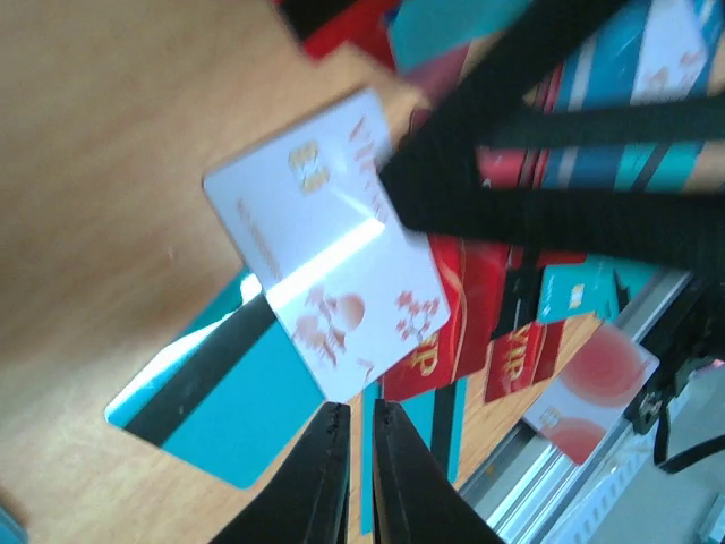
Input: Tell me the distance from the camera to pixel (587, 82).
Output: Depth: 17.2 cm.
Input: Is distance camera to pixel (279, 158) smaller than 30 cm? Write 1 for yes and 0 for no.
Output: 1
Input: Of pixel (172, 389) and pixel (400, 236), is the latter farther from the camera? Write 1 for yes and 0 for no.
Output: 1
Input: Which has the larger depth value, pixel (329, 24) or pixel (271, 366)?
Output: It would be pixel (271, 366).
